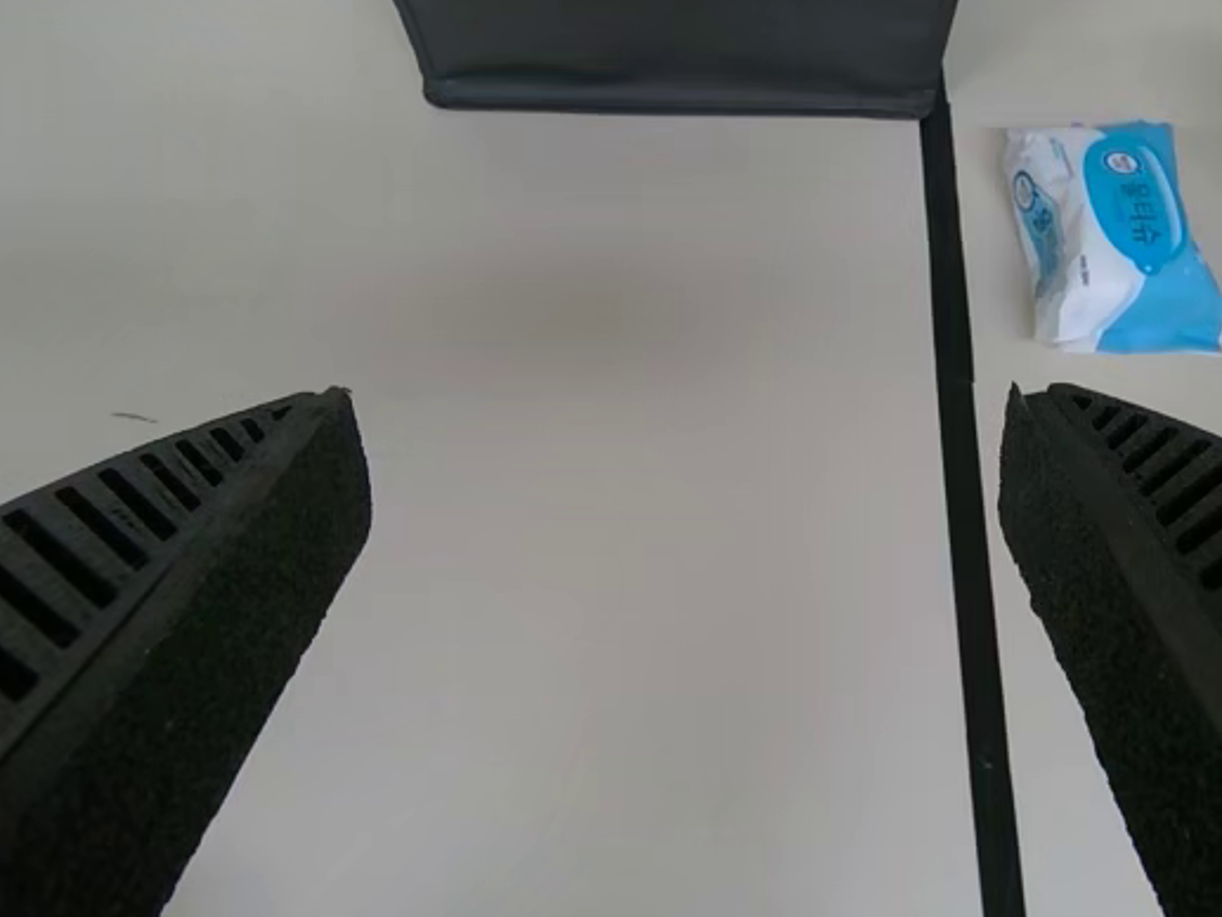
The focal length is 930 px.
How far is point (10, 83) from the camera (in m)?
0.546
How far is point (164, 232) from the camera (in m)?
0.504
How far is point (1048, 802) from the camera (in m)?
0.391
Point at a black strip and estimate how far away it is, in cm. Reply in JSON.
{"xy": [941, 187], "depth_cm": 52.3}
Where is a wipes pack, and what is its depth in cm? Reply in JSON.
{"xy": [1123, 282], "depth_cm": 43.8}
